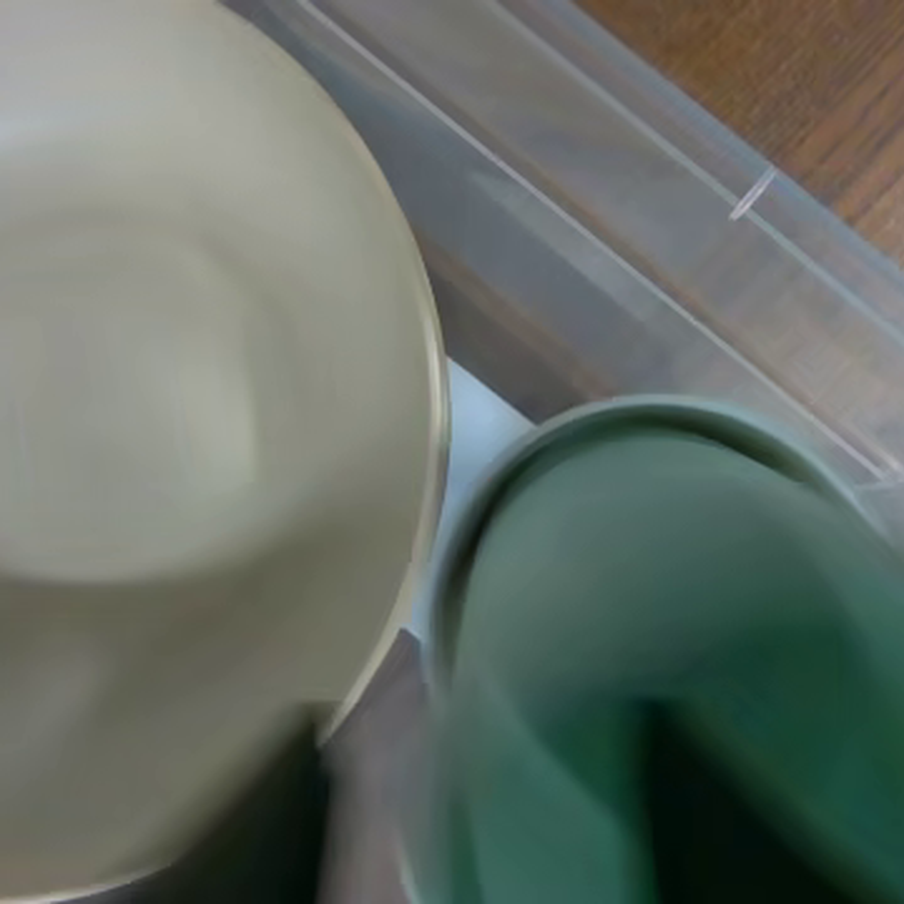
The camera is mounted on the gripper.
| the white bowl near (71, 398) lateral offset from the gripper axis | left: 11.3 cm |
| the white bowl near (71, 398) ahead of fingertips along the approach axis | 13.2 cm |
